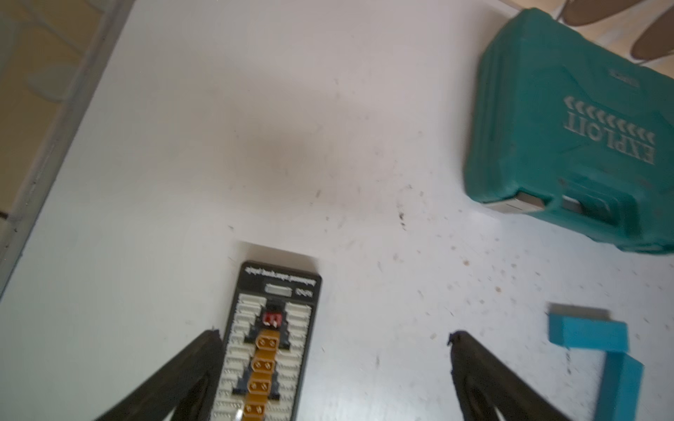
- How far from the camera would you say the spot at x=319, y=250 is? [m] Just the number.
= 0.220
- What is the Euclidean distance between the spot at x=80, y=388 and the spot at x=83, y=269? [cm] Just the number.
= 8.0
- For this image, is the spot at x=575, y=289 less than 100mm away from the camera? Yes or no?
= No
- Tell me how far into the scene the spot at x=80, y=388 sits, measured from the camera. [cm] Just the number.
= 17.2
